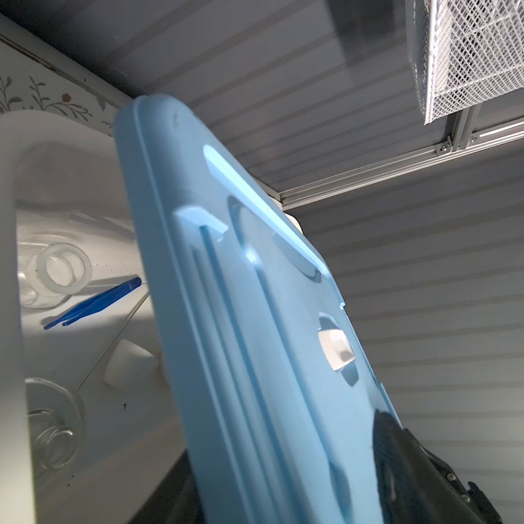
Robot self-check: advance 40 centimeters in gripper direction; still short of the white dish @ x=127, y=368? (Y/N) Answer: N
The white dish @ x=127, y=368 left of the gripper? (Y/N) Answer: Y
